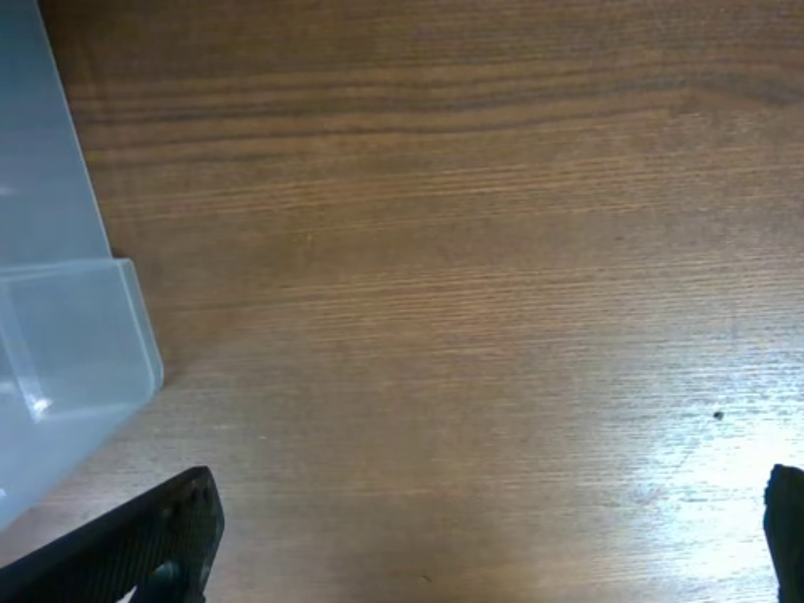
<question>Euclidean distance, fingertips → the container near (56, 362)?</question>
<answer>Approx. 27.9 cm</answer>
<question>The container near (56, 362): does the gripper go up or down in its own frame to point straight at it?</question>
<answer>Down</answer>
